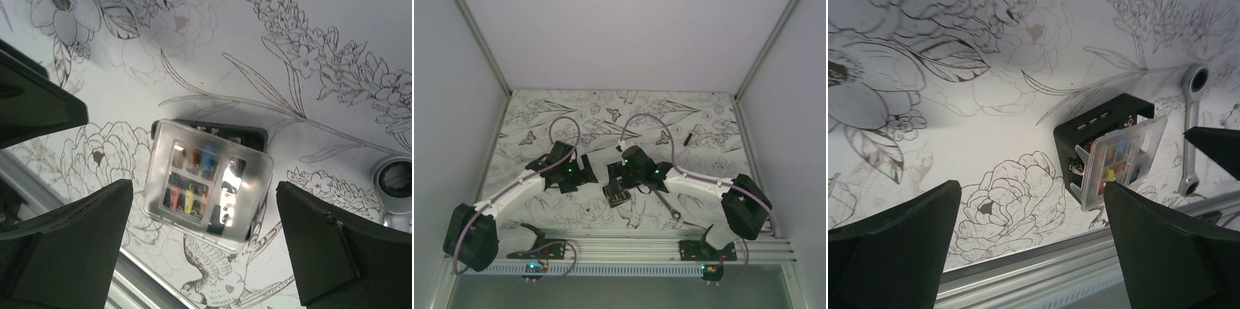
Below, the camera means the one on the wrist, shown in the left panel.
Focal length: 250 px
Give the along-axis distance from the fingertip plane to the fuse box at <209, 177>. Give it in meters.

0.024m

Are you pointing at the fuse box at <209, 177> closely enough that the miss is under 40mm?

yes

